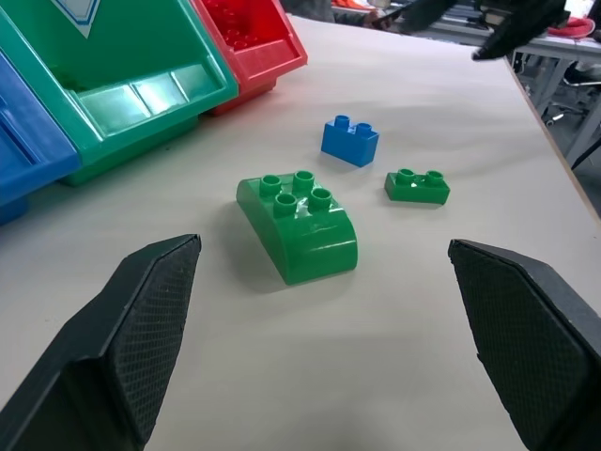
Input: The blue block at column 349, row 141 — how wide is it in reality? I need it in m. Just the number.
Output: 0.025
